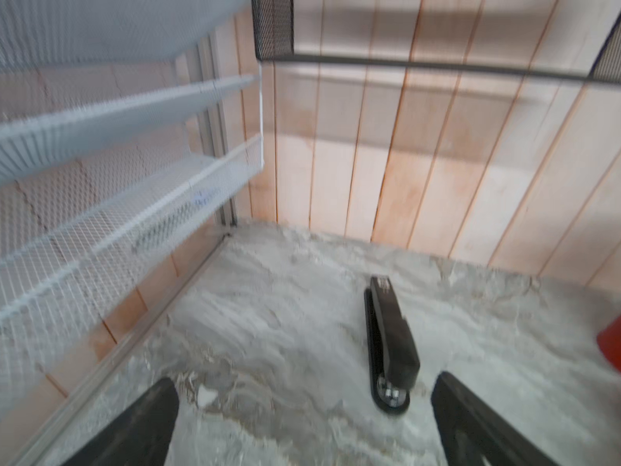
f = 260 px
[request] From the camera, how far is the spot at (x=143, y=275) in mm? No need to be exact.
[reply] 200 mm
[request] So how far away from us is the spot at (x=206, y=342) in this picture in mm? No need to be exact.
[reply] 302 mm
[request] From where the camera sits, does the spot at (x=431, y=47) lie nearer than the spot at (x=162, y=241)?
[reply] no
[request] Depth estimate for the spot at (x=7, y=107), please. Give it in mm. No need to be exact.
[reply] 191 mm
[request] What's the camera's distance to the spot at (x=579, y=256) in mm? No need to be exact.
[reply] 417 mm
[request] The spot at (x=207, y=286) is how far from the camera in mm? No need to be exact.
[reply] 371 mm
[request] Please determine how far apart the spot at (x=207, y=286) and the spot at (x=7, y=107) are. Give it in mm. No need to be exact.
[reply] 252 mm
